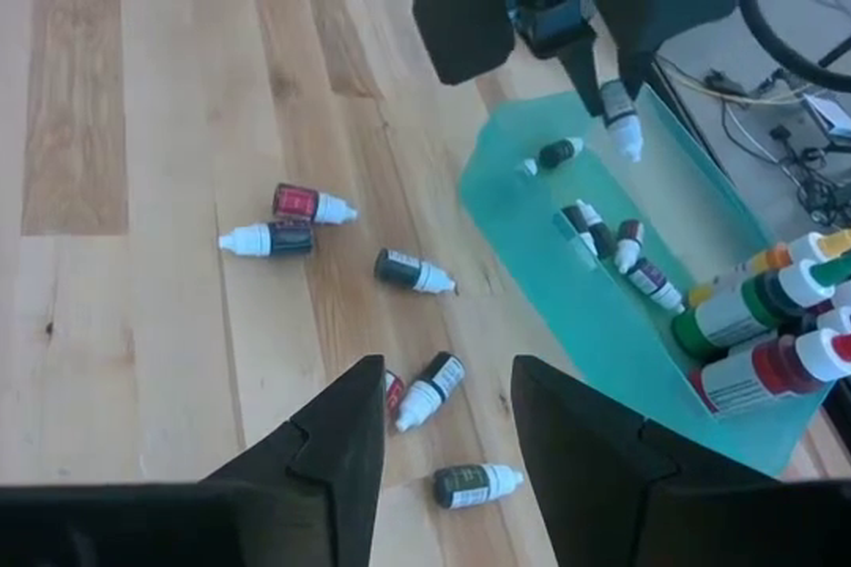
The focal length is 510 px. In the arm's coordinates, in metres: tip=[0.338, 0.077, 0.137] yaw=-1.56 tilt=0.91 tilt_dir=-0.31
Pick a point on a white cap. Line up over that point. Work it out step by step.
White cap: pixel (246, 241)
Going straight down, the gripper lands at: (296, 471)
Error right in the picture: about -0.039 m
Error up in the picture: about 0.111 m
Picture right, in the arm's axes = (cos(yaw), sin(yaw)) = (cos(-1.56), sin(-1.56)) = (0.011, -1.000)
Picture up, in the arm's axes = (-sin(yaw), cos(yaw)) = (1.000, 0.011)
Move = error right * picture right + error up * picture up = -0.039 * (0.011, -1.000) + 0.111 * (1.000, 0.011) = (0.111, 0.040) m
Target = tip + move = (0.338, 0.077) + (0.111, 0.040) = (0.449, 0.117) m
Distance to move = sqrt(0.111^2 + 0.040^2) = 0.118 m
Lined up to begin with (within 0.02 m)? 0.118 >= 0.02, so no
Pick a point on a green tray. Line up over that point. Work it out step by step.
Green tray: pixel (670, 189)
Going straight down, the gripper lands at: (296, 471)
Error right in the picture: about 0.284 m
Error up in the picture: about 0.235 m
Picture right, in the arm's axes = (cos(yaw), sin(yaw)) = (cos(-1.56), sin(-1.56)) = (0.011, -1.000)
Picture up, in the arm's axes = (-sin(yaw), cos(yaw)) = (1.000, 0.011)
Move = error right * picture right + error up * picture up = 0.284 * (0.011, -1.000) + 0.235 * (1.000, 0.011) = (0.238, -0.281) m
Target = tip + move = (0.338, 0.077) + (0.238, -0.281) = (0.576, -0.204) m
Distance to move = sqrt(0.238^2 + (-0.281)^2) = 0.368 m
Lined up to begin with (within 0.02 m)? 0.368 >= 0.02, so no
